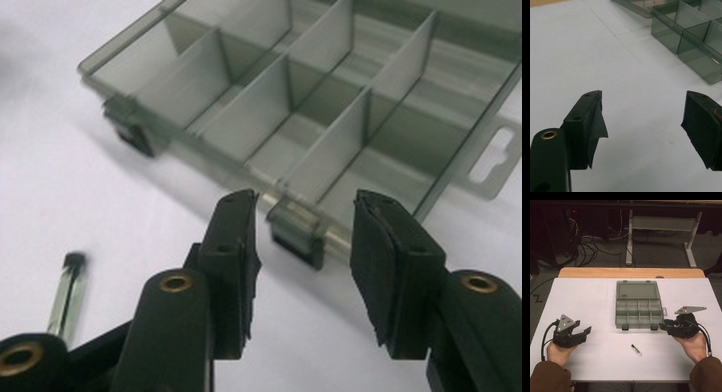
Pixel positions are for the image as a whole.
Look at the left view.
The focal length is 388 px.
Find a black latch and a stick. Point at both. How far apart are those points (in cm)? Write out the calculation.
Black latch: pixel (296, 238), depth ≈ 15.8 cm
Stick: pixel (67, 293), depth ≈ 18.4 cm
Gap across the image ≈ 11.1 cm
Depth gap = 18.4 - 15.8 = 2.6 cm
Distance = √(gap across the image² + depth gap²) = √(11.1² + 2.6²) = 11.4 cm
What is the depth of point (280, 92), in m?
0.20
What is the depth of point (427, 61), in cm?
21.7
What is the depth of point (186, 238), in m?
0.20
